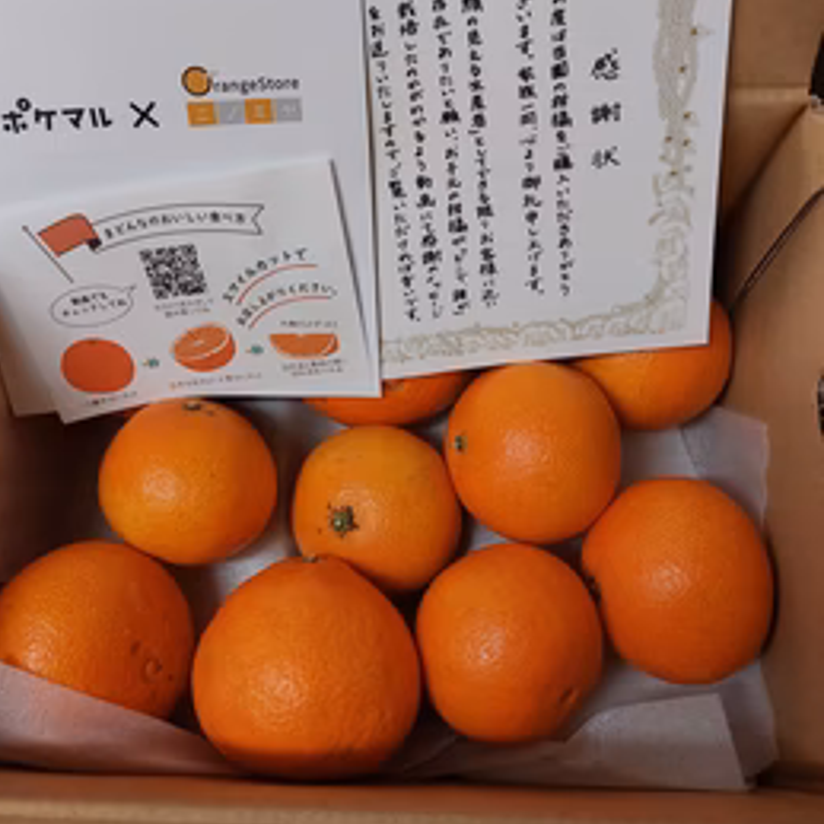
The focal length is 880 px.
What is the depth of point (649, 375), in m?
0.388
